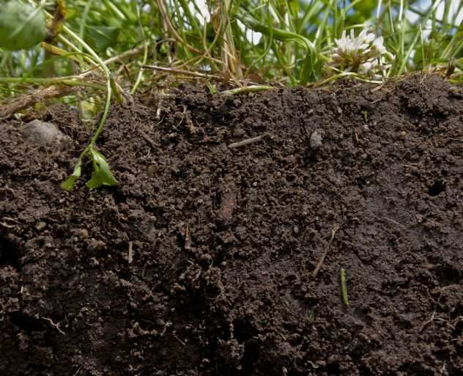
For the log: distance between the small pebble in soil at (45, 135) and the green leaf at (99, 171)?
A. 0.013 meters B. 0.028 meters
B.
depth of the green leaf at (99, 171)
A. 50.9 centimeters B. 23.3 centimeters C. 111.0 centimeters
B.
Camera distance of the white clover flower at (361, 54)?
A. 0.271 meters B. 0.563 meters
A.
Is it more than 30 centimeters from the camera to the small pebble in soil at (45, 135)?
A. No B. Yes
A.
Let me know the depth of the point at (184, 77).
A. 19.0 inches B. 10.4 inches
B.
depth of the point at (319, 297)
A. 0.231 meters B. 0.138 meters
A.
